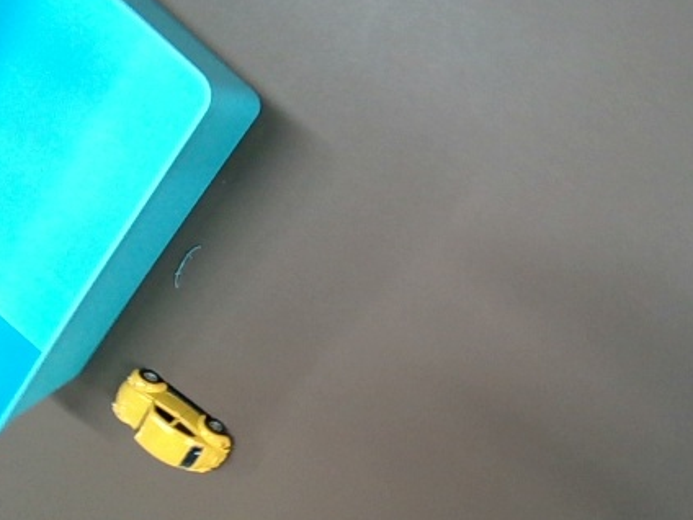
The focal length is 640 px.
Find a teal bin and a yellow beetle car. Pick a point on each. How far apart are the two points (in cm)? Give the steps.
Teal bin: at (48, 123), depth ~ 49.5 cm
Yellow beetle car: at (175, 432), depth ~ 51.3 cm
Gap across the image ~ 26.3 cm
Depth gap = 51.3 - 49.5 = 1.8 cm
Distance = sqrt(gap across the image**2 + depth gap**2) = sqrt(26.3**2 + 1.8**2) = 26.4 cm
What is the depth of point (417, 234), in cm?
46.0
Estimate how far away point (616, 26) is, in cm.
39.7
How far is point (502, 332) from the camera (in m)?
0.47
